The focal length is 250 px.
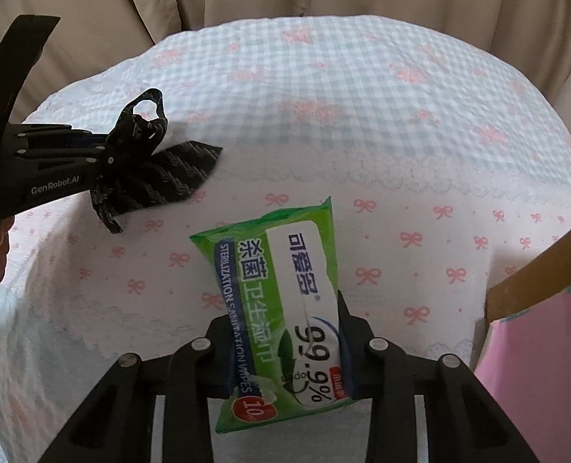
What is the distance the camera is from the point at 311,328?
83mm

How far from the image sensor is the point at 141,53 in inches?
16.99

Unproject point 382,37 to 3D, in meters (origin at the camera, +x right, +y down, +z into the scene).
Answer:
(0.139, -0.283, 0.258)

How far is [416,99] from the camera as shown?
8.33 inches

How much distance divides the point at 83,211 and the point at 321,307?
0.762 feet

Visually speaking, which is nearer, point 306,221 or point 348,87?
point 306,221

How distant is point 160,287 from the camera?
0.14 m

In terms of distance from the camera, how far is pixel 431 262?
0.14 m

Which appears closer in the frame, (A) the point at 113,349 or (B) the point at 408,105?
(A) the point at 113,349

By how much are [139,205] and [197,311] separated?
4.13 inches

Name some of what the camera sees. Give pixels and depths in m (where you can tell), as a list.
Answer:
- cardboard box (550,281)
- green wipes pack (283,281): 0.090 m

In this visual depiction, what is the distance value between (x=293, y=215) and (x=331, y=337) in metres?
0.05

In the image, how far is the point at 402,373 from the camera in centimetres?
6.0

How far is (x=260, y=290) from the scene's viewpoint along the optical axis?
0.09 metres

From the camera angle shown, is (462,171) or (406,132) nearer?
(462,171)

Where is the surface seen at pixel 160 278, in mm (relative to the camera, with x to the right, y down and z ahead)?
(-81, 31, 146)

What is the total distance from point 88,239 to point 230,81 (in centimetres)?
23.3

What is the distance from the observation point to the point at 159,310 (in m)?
0.14
